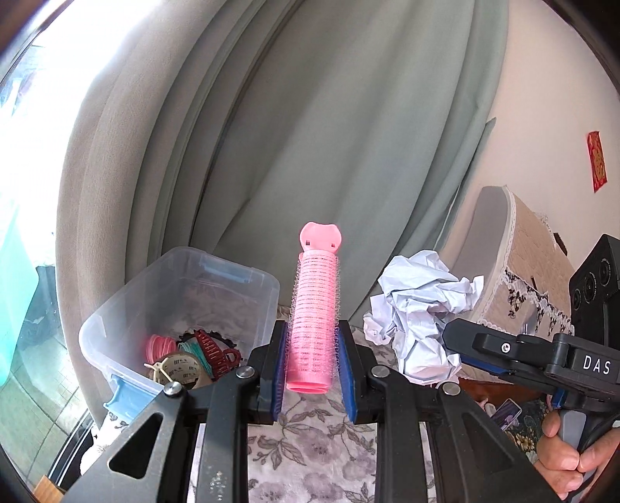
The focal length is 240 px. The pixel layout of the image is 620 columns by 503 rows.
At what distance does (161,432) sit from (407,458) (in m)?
0.065

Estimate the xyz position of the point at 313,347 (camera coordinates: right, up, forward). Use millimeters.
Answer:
(2, -36, 101)

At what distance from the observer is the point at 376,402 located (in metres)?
0.065

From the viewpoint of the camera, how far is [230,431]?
1.87 inches

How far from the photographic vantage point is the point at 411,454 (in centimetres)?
4.0

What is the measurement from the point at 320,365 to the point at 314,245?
72 mm

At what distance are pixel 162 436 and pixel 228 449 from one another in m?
0.021

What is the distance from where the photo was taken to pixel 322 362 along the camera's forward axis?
98mm

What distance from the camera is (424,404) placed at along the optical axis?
0.189ft

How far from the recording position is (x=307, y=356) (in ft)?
0.322

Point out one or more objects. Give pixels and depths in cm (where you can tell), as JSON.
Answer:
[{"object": "clear plastic box", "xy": [267, 288]}, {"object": "pink hair roller", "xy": [314, 321], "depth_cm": 10.9}, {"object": "paper ball", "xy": [419, 310]}]

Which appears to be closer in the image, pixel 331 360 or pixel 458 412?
pixel 458 412

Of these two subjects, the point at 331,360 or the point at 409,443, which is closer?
the point at 409,443

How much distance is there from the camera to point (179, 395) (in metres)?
0.060

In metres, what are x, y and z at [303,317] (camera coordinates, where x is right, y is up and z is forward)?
(-0.002, -0.025, 0.112)

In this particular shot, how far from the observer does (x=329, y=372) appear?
9.7 cm
